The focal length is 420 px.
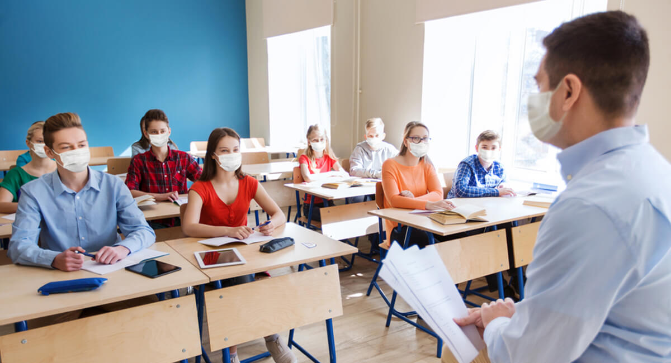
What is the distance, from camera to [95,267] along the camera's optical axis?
1.69 metres

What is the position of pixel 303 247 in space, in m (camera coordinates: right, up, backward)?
(-0.15, -0.31, -2.00)

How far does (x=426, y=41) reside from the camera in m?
4.18

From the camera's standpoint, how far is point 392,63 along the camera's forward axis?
4.59 m

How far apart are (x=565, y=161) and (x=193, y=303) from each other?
1.35 metres

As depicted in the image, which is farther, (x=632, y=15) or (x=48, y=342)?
(x=48, y=342)

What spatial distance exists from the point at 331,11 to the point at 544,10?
2627 millimetres

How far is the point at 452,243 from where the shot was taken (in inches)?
79.7

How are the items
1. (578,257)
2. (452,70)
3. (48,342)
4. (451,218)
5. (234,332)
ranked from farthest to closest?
(452,70), (451,218), (234,332), (48,342), (578,257)

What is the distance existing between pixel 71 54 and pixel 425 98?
16.8 ft

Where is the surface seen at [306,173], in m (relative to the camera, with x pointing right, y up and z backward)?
(-0.27, 0.07, -3.95)

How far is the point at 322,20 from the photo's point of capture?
5.38 metres

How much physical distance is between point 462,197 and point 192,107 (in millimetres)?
5255

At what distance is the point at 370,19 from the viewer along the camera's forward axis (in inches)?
188

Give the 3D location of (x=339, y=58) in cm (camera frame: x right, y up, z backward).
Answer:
(5, 152, -525)

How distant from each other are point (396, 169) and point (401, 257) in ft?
7.03

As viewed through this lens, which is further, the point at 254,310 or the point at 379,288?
the point at 379,288

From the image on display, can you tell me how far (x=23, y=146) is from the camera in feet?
19.5

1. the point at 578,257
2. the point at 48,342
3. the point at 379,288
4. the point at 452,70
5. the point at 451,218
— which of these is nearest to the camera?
the point at 578,257

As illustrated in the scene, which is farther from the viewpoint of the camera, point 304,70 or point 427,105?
point 304,70

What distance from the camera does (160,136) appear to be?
127 inches

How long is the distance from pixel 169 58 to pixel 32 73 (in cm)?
185

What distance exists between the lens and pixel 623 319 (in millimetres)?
749
